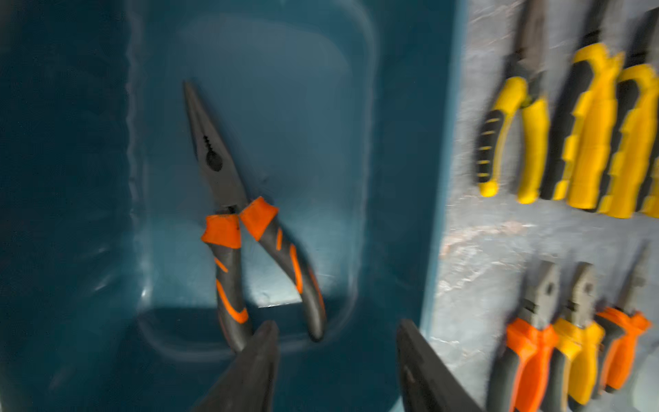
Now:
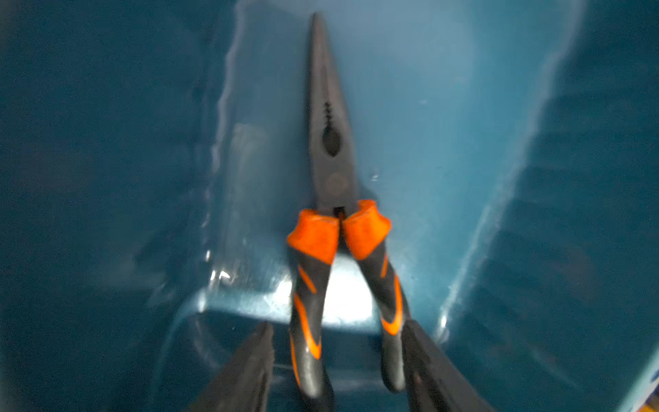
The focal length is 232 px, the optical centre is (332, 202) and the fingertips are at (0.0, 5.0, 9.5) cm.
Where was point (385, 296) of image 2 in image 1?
[285, 265]
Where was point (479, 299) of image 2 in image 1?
[368, 254]
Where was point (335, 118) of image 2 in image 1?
[213, 145]
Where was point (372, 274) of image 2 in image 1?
[272, 250]
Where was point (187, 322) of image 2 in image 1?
[139, 320]
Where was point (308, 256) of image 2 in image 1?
[215, 246]
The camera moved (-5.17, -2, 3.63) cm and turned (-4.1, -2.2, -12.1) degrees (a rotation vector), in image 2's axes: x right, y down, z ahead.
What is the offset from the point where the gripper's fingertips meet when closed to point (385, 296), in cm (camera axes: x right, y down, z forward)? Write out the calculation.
Same point in image 1: (285, 265)
Lens distortion: small
Corrected for the turn = (285, 265) rotated by (4.1, 2.2, 12.1) degrees = (285, 237)
Disparity in x = 285 − 385 = -100 px
Pixels from centre = 285 − 332 = -47 px
Depth = (focal length × move right − pixels from centre × move ahead) / disparity = (232 × (-5.17) − (-47) × 3.63) / (-100) = (-1199.44 − (-170.61)) / (-100) = -1028.83 / (-100) = 10.3 cm
Right of the camera ≈ 2.3 cm
Down from the camera ≈ 3.9 cm
Offset = (right, down, depth) − fingertips = (2.3, 3.9, 10.3) − (0.0, 5.0, 9.5) = (2.3, -1.1, 0.8) cm
Is that point where the fingertips would close? maybe
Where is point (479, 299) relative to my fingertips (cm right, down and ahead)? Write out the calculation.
Same point in image 1: (368, 254)
Lens distortion: small
Corrected for the turn = (368, 254) rotated by (4.1, 2.2, 12.1) degrees = (367, 244)
Disparity in x = 367 − 479 = -112 px
Pixels from centre = 367 − 332 = 35 px
Depth = (focal length × move right − pixels from centre × move ahead) / disparity = (232 × (-5.17) − 35 × 3.63) / (-112) = (-1199.44 − 127.05) / (-112) = -1326.49 / (-112) = 11.8 cm
Right of the camera ≈ 7.4 cm
Down from the camera ≈ 4.6 cm
Offset = (right, down, depth) − fingertips = (7.4, 4.6, 11.8) − (0.0, 5.0, 9.5) = (7.4, -0.4, 2.3) cm
Is that point where the fingertips would close? no
